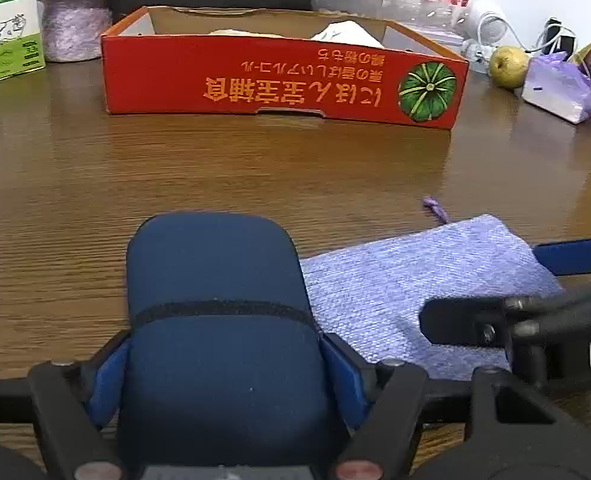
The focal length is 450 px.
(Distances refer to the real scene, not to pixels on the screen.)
The point at 209,199 lies at a distance from the point at 150,227 of about 0.088 metres.
In this image, the depth of the point at 209,199 is roughly 0.257 metres.
The z-distance from the camera to the point at 197,167 is 0.288 metres.
